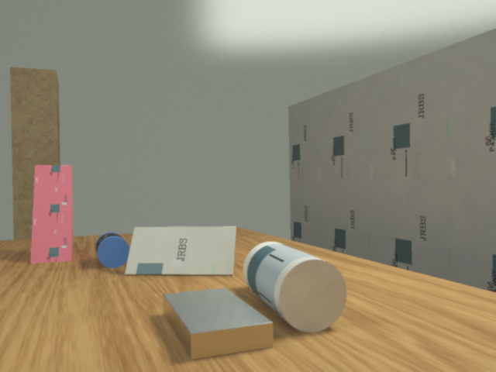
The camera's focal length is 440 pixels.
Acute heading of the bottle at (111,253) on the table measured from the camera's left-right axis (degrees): 69°
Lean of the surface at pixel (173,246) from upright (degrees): 34°
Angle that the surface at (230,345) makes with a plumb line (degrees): 0°
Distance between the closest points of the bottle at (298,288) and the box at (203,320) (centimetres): 1.9 centimetres
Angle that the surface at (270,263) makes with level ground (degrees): 48°
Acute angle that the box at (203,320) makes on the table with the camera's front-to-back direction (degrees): 20°
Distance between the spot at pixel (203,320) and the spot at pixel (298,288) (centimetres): 9.2 centimetres
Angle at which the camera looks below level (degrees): 0°
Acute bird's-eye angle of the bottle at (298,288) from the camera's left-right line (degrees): 75°
